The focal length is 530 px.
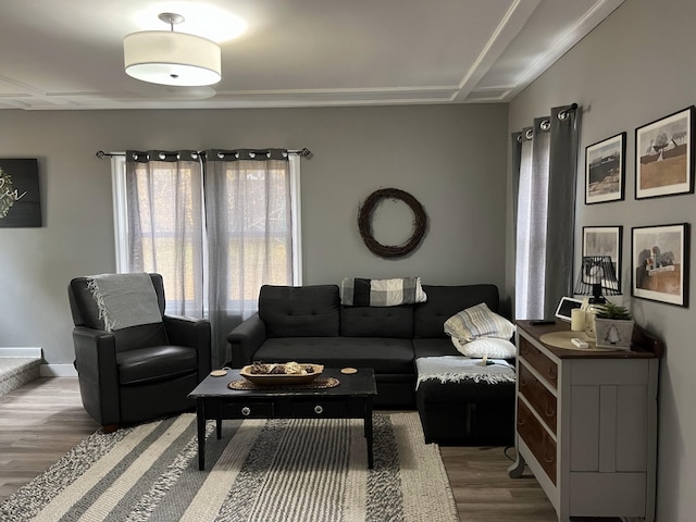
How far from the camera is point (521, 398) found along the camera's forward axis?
112 inches

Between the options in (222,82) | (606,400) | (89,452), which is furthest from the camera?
(222,82)

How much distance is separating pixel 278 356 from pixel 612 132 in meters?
2.58

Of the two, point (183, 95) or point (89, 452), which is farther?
point (183, 95)

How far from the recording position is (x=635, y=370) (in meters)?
2.21

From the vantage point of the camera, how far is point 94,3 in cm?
257

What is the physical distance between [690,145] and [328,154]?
3.16 m

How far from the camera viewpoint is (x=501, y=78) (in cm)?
402

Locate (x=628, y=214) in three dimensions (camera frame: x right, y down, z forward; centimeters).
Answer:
(132, -22, 253)

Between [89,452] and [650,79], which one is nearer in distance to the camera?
[650,79]

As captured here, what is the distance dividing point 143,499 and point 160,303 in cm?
195

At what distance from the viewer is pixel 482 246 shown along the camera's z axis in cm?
478

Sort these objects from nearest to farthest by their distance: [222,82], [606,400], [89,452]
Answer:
[606,400], [89,452], [222,82]

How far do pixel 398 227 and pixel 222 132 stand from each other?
5.89 ft

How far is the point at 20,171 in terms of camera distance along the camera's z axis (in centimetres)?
479

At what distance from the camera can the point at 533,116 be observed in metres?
4.00

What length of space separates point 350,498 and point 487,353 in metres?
1.48

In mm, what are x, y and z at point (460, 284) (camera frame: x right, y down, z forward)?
(1013, 210, 4809)

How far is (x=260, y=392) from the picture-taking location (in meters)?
2.97

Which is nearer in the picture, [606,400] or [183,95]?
[606,400]

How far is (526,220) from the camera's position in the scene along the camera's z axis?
158 inches

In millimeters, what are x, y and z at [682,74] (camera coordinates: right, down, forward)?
(1297, -723, 2072)

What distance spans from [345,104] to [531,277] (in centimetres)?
220
